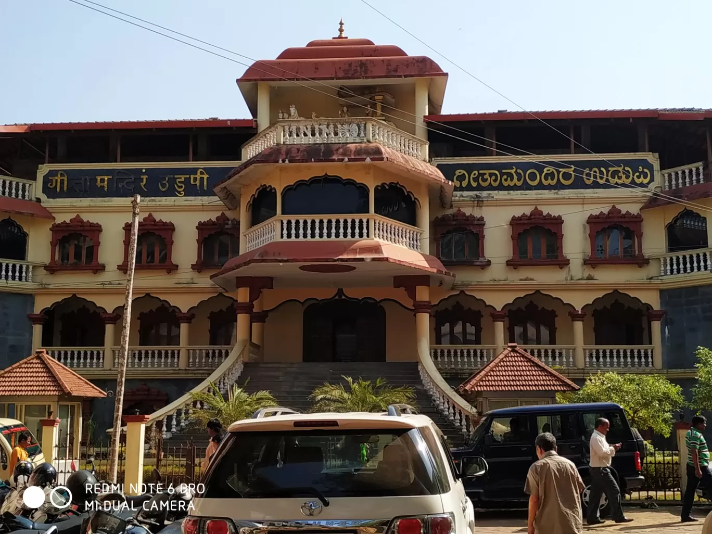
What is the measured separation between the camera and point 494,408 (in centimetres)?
1474

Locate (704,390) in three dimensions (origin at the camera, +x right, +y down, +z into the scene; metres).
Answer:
(7.96, 2.81, 17.47)

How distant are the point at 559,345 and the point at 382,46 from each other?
1031 centimetres

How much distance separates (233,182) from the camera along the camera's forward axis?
20641 mm

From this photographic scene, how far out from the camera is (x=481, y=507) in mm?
12180

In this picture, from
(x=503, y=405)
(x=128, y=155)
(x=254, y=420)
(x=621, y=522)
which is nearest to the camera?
(x=254, y=420)

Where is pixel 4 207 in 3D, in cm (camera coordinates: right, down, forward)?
(-1018, -173, 2220)

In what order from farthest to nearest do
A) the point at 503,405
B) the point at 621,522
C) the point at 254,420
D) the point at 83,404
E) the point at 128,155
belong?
the point at 128,155 → the point at 83,404 → the point at 503,405 → the point at 621,522 → the point at 254,420

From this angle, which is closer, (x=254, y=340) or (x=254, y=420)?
(x=254, y=420)

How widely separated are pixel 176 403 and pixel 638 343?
13.7m

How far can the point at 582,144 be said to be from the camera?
22656mm

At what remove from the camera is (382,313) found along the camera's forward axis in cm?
2270

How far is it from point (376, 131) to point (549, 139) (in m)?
6.98

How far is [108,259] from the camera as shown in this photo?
2342 cm

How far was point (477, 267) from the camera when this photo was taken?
22516 mm

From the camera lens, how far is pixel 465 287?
2244 centimetres

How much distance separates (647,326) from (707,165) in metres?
4.95

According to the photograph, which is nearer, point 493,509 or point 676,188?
point 493,509

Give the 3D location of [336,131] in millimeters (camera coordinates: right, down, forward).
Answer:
(-500, -3473, 19609)

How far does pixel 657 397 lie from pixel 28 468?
44.1ft

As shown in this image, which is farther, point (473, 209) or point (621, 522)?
point (473, 209)

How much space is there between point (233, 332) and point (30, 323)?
19.7ft

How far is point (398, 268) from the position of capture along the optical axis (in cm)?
1906
